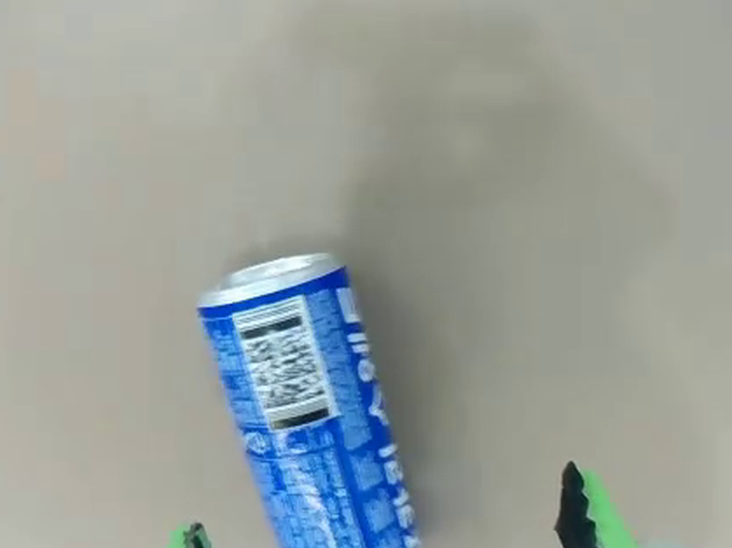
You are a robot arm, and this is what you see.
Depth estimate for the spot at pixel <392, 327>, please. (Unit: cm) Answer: 24.4 cm
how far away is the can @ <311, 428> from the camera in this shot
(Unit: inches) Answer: 7.7 in
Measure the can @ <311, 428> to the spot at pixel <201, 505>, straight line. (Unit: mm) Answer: 101 mm
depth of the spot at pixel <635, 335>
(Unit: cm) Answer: 23.5 cm
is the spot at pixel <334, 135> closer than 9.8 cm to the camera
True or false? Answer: False
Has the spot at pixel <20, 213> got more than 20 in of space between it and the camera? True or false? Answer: False
